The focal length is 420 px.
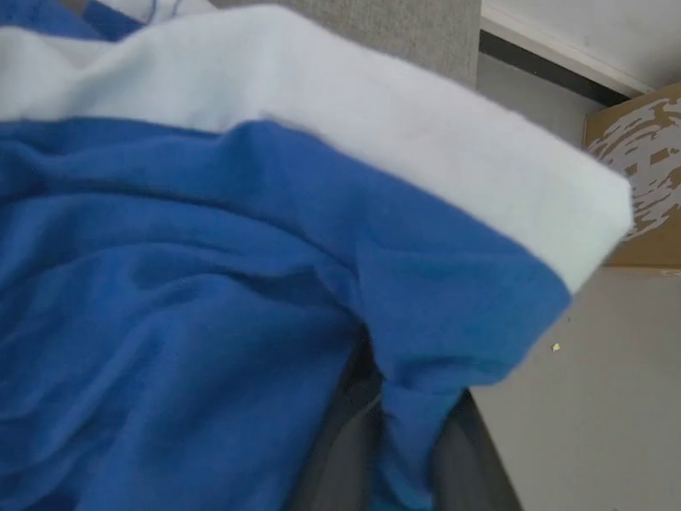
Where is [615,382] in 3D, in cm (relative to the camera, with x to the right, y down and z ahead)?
(49.9, 23.1, 68.8)

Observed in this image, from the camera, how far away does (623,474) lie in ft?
2.254

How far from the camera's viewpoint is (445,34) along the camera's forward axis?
0.605 feet

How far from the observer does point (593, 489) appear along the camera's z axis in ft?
2.174

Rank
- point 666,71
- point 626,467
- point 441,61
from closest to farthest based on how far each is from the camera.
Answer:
1. point 441,61
2. point 666,71
3. point 626,467

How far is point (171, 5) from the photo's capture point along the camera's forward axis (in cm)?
12.6

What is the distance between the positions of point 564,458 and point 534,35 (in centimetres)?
65.1

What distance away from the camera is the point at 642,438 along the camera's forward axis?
2.309 ft

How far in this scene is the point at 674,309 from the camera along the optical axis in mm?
737

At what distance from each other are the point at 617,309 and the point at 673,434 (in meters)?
0.306

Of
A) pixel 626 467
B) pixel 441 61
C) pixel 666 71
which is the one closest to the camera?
pixel 441 61

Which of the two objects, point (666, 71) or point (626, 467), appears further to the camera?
point (626, 467)

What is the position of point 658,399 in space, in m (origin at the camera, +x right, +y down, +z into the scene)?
(0.617, 0.280, 0.718)

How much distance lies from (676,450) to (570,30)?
815mm

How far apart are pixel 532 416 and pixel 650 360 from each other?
0.314 m

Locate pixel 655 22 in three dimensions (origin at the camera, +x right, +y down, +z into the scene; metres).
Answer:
(0.366, -0.275, 0.443)

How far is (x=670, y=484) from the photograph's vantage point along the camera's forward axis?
71.6 cm

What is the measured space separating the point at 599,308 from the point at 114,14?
77.7 centimetres

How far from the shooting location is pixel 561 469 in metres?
0.636

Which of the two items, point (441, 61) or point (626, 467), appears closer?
point (441, 61)

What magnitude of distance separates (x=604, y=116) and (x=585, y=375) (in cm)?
43.5

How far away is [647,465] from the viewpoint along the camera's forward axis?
705 mm
